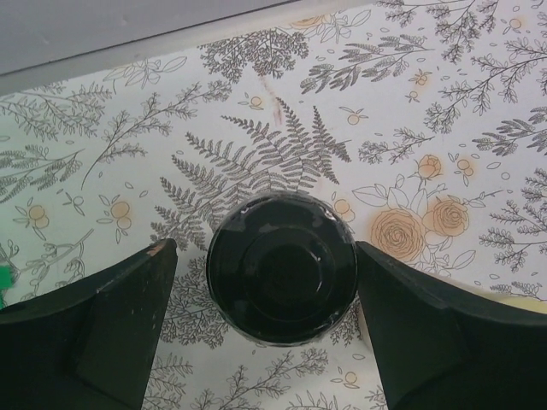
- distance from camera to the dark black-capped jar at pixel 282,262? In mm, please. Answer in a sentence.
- The camera's distance to the dark black-capped jar at pixel 282,262 comes out to 106 millimeters.
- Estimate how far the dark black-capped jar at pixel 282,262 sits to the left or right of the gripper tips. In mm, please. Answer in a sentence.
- Measured sideways from the fingers, the position of the dark black-capped jar at pixel 282,262 is 6 millimeters right.
